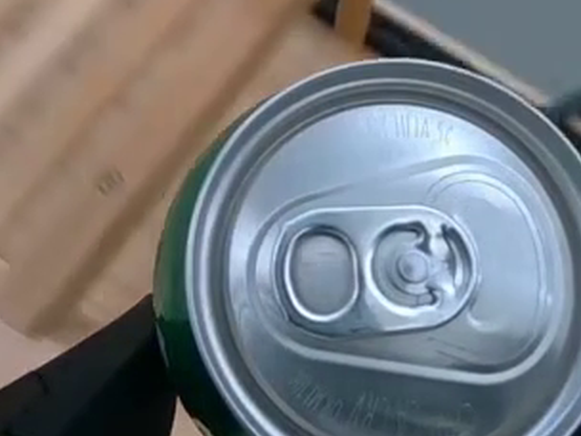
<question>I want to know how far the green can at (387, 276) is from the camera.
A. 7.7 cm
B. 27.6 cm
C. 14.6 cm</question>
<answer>A</answer>
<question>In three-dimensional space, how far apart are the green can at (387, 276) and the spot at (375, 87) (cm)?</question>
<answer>2.5 cm.</answer>
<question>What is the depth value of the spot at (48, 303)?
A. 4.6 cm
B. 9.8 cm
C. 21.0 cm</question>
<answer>C</answer>
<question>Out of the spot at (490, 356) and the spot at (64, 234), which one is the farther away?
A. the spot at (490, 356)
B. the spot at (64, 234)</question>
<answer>B</answer>
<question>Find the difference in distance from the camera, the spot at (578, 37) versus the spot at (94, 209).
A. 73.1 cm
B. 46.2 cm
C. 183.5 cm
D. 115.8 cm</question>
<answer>D</answer>
